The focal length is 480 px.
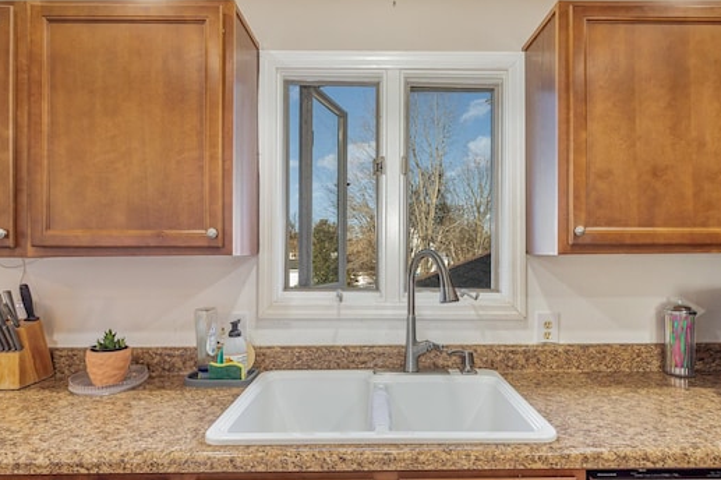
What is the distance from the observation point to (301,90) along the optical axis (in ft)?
6.16

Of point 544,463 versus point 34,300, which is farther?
point 34,300

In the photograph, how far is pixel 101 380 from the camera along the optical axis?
155 cm

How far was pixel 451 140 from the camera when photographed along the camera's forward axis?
1857mm

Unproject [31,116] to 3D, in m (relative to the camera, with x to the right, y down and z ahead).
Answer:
(-0.96, -0.36, 1.47)

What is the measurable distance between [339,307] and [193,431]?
2.31ft

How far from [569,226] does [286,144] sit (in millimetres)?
1059

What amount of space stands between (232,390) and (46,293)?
2.71ft

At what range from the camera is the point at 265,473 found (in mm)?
1073

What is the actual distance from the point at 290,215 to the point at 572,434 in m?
1.21

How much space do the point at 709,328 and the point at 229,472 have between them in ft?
5.65

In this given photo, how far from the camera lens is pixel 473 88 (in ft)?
6.05

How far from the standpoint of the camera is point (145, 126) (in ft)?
4.78

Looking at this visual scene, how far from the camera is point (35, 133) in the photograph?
1.47 m

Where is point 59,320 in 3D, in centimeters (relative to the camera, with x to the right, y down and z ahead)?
(-109, 29, 180)

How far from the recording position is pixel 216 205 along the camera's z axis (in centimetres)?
145

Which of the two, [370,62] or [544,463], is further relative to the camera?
[370,62]

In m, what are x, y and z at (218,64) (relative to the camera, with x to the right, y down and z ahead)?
(-0.41, -0.51, 1.45)

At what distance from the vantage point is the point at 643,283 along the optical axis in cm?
173

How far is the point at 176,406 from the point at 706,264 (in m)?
1.88

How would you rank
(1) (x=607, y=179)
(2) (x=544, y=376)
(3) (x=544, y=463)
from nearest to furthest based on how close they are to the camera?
1. (3) (x=544, y=463)
2. (1) (x=607, y=179)
3. (2) (x=544, y=376)

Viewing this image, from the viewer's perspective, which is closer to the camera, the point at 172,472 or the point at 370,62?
the point at 172,472

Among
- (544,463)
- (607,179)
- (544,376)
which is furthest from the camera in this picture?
(544,376)
